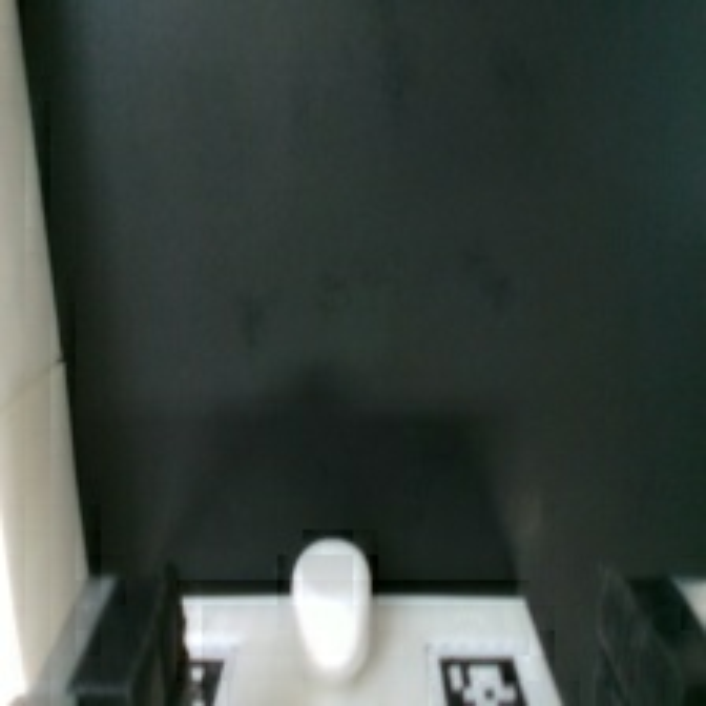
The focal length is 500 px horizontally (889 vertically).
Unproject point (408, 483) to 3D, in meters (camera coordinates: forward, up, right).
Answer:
(0.146, -0.023, 0.015)

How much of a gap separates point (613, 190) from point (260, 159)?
0.09m

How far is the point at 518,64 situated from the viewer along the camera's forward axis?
129mm

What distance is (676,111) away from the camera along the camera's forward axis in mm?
132

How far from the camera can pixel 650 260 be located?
13.8cm

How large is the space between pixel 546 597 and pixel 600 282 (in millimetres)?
56

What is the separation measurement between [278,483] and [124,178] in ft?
0.20

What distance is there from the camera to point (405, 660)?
13.6cm

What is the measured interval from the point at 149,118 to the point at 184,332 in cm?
3.3

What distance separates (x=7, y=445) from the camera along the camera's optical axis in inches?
4.52

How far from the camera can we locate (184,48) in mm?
126

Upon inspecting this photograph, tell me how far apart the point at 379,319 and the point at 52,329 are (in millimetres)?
87

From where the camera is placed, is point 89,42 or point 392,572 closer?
point 89,42

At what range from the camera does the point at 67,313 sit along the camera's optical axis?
0.444ft

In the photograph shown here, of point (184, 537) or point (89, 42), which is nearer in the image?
point (89, 42)

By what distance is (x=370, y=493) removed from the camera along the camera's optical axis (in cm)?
14.6

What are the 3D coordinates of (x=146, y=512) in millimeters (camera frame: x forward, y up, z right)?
(145, -27, -61)

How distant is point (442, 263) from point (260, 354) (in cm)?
5.3

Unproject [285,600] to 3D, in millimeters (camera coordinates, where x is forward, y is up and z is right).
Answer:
(149, -43, -22)

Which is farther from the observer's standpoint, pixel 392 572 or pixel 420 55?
pixel 392 572

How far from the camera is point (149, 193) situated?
0.430 ft
